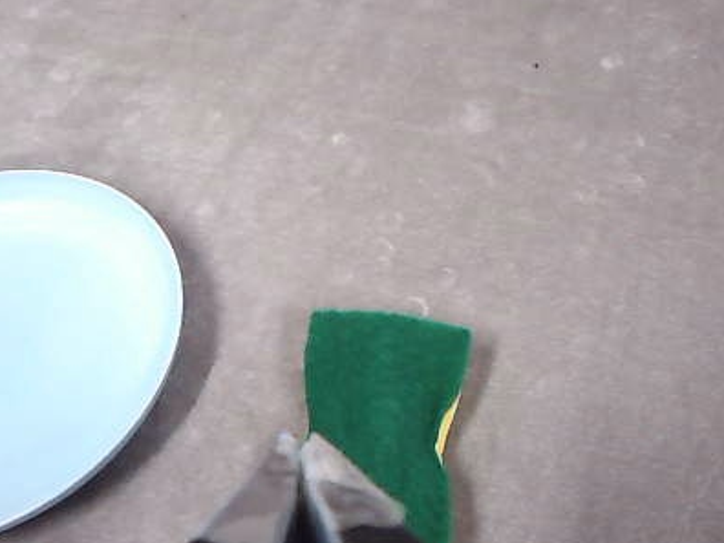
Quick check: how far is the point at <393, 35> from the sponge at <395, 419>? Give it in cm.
Approximately 27.8 centimeters.
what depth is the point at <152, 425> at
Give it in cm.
Approximately 35.0 centimeters.
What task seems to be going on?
Possibly picking up a sponge to wipe a plate
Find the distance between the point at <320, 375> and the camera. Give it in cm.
Approximately 32.7 centimeters.
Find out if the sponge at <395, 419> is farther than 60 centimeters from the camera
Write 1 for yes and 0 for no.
0
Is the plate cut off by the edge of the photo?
Yes, on the left side
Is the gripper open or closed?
The gripper looks closed, with its fingertips nearly touching.
